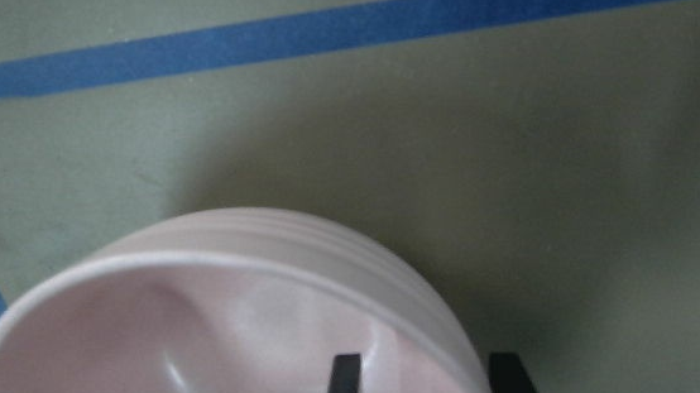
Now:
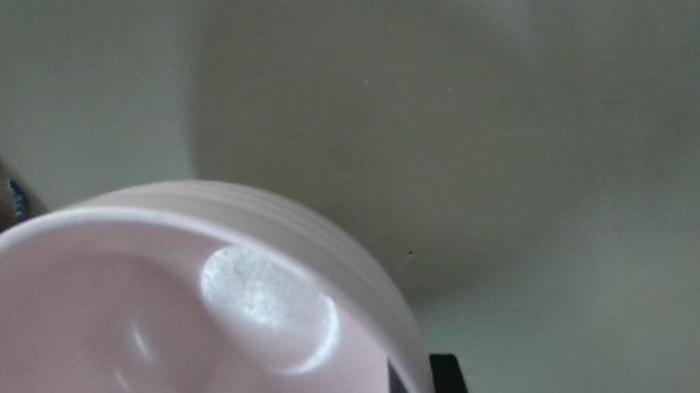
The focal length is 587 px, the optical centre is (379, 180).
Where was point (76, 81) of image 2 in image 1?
out of view
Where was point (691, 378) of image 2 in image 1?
out of view
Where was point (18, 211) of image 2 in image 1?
out of view
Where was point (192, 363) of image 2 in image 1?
out of view
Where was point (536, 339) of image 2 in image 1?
out of view
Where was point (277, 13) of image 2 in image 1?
out of view
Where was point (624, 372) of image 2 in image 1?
out of view
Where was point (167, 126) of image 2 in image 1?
out of view
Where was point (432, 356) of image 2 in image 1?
on the gripper
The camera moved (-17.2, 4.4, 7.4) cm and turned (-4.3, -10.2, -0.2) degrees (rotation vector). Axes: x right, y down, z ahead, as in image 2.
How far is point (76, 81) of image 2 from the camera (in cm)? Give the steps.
In image 1: out of view, so can't triangulate
Estimated depth ≈ 18.2 cm
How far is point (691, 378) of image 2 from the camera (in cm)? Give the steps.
In image 1: out of view, so can't triangulate
Estimated depth ≈ 17.6 cm
